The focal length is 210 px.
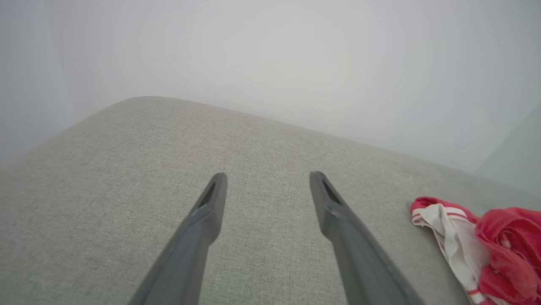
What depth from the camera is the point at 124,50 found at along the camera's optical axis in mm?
543

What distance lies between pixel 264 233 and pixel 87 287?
14.5cm

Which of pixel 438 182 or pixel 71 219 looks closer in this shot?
pixel 71 219

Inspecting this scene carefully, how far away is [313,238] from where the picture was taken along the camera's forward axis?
21.1cm

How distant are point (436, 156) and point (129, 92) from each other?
0.981 m

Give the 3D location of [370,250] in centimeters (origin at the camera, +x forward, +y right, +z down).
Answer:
(6.0, 3.0, 3.2)

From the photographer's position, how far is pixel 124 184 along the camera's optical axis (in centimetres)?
22.4

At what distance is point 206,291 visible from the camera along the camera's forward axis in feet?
0.525

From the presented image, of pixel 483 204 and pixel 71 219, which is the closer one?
pixel 71 219

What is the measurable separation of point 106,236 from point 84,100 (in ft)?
2.165

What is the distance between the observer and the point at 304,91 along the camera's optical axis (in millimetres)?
578

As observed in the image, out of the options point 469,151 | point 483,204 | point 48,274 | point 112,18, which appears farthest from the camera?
point 469,151

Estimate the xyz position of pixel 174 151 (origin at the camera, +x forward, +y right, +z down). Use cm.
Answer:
(28.7, -13.1, 1.1)

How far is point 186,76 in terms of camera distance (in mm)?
572

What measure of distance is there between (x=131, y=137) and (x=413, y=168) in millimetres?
472

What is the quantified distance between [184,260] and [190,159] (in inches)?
9.08

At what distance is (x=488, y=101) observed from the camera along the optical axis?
56.4 centimetres

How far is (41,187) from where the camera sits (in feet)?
0.667

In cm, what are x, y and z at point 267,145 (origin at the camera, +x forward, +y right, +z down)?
(34.2, -0.3, 0.3)

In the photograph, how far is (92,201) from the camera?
20.0 centimetres

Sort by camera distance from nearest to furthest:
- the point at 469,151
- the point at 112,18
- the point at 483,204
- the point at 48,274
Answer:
the point at 48,274 → the point at 483,204 → the point at 112,18 → the point at 469,151

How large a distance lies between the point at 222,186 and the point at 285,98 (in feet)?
1.719
